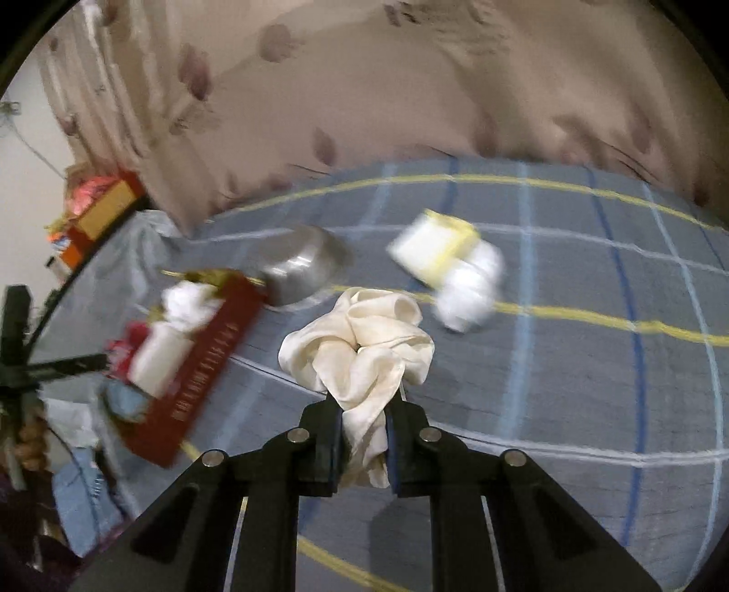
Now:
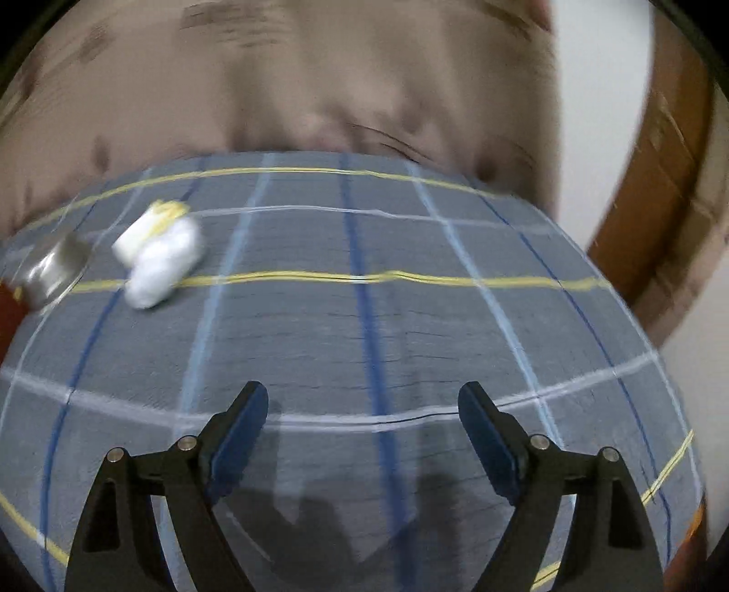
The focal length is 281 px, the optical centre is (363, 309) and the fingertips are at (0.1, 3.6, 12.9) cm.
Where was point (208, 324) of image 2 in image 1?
[522, 357]
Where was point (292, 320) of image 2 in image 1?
[590, 363]
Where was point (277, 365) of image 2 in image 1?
[584, 405]
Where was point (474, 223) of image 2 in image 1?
[701, 266]
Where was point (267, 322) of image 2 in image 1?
[571, 362]
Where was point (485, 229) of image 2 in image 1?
[709, 273]
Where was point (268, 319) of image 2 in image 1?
[572, 360]
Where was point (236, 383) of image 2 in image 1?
[553, 417]
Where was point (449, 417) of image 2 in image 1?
[677, 462]
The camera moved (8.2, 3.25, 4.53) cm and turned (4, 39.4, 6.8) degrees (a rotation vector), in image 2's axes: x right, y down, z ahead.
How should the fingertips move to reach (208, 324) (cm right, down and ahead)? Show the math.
Match in image 1: (522, 357)
Lens distortion: too large to triangulate
Depth by eye: about 16.3 cm
Right of the camera: about -10.1 cm
Down from the camera: about 1.0 cm
From the fingertips = (right, down, depth) - fingertips = (-10.1, 1.0, 16.3) - (0.1, 3.6, 12.9) = (-10.2, -2.6, 3.4) cm
Between the fingers? no
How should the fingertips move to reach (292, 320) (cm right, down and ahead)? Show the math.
Match in image 1: (590, 363)
Lens distortion: too large to triangulate
Depth by eye: about 17.3 cm
Right of the camera = (x - centre x) * depth / focal length = (292 - 363) * 17.3 / 281 = -4.4 cm
Down from the camera = (y - centre y) * depth / focal length = (320 - 309) * 17.3 / 281 = 0.7 cm
From the fingertips = (right, down, depth) - fingertips = (-4.4, 0.7, 17.3) - (0.1, 3.6, 12.9) = (-4.5, -2.9, 4.4) cm
Between the fingers? no
